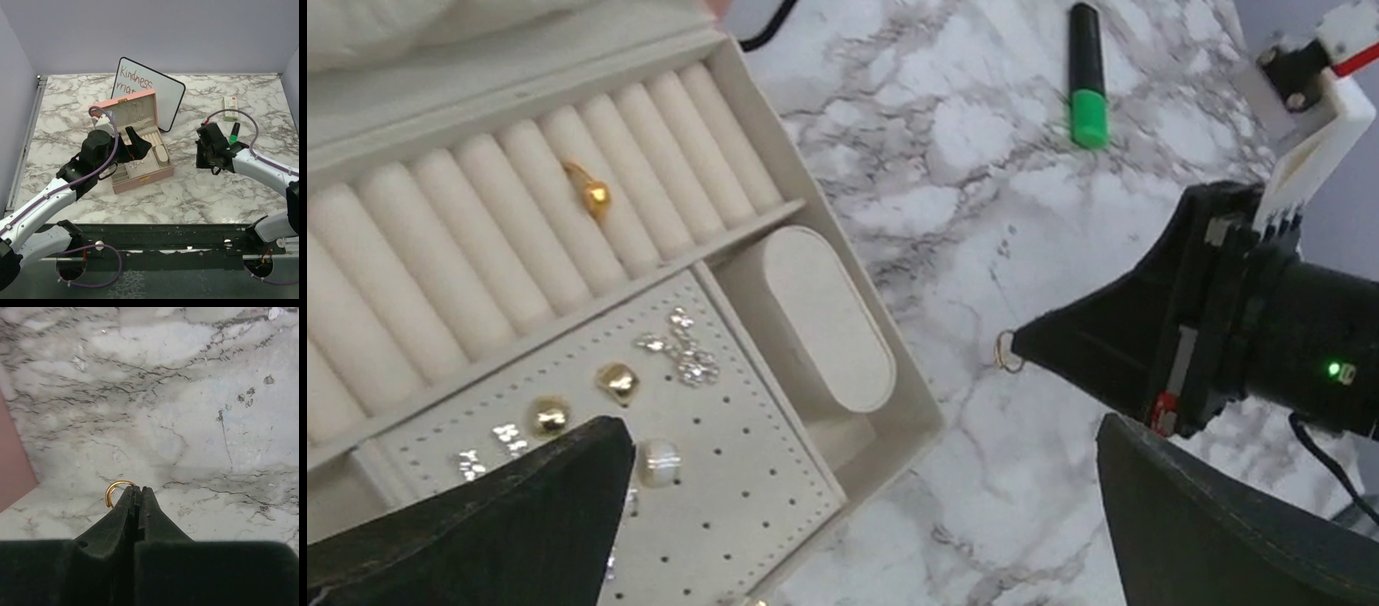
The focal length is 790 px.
Q: What depth does the camera see the spot at pixel column 1130, row 144 at? (Unit: millimeters) A rough figure will do. Answer in a sentence.
A: It's about 555 mm away.
Q: The spot at pixel column 477, row 489 and the spot at pixel column 825, row 377: which one is nearer to the camera? Answer in a sentence.
A: The spot at pixel column 477, row 489 is in front.
Q: What's the range from the camera to the pearl at column 654, row 463? (Unit: millimeters) A rough figure will do. Tell me briefly.
A: Maybe 236 mm.
Q: How much extra depth does the spot at pixel column 1084, row 79 have over the spot at pixel column 529, row 276? (Unit: millimeters) A rough figure will do. Tell me briefly.
A: About 278 mm further away.
Q: Which is farther out, the spot at pixel column 342, row 313 or the spot at pixel column 1045, row 483? Answer in a sentence.
A: The spot at pixel column 1045, row 483 is deeper.
